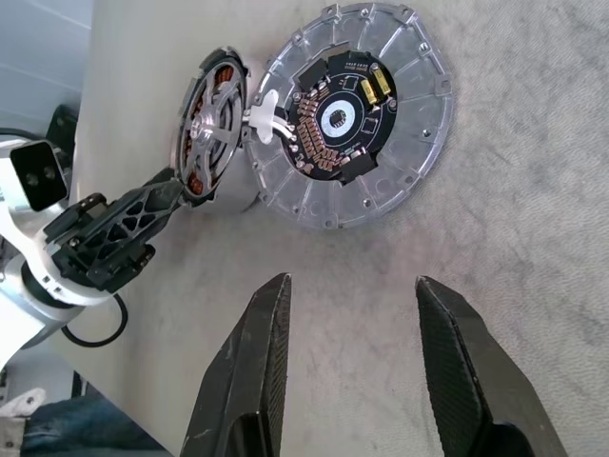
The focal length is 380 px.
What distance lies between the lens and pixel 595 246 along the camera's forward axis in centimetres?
11.2

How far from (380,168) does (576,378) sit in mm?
99

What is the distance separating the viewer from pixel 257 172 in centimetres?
19.4

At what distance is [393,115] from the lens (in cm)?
15.7

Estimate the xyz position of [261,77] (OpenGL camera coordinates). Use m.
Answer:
(-0.020, 0.076, -0.190)

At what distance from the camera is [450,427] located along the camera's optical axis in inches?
2.89

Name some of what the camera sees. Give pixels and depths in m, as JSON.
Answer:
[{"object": "lid", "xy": [346, 114], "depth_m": 0.170}]

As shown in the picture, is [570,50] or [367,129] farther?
[367,129]

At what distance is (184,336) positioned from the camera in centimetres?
28.3

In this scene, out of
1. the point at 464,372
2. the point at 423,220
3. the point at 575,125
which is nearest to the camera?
the point at 464,372

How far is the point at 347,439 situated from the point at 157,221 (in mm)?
158

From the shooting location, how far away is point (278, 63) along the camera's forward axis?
0.19 m

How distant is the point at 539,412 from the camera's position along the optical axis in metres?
0.06

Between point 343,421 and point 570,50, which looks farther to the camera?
point 343,421

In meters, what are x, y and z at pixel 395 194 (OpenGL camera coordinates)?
(0.039, 0.014, -0.155)

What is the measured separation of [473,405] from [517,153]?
0.319 ft

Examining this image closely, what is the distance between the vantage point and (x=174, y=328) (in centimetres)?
29.5

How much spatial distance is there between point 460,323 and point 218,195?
0.16 meters
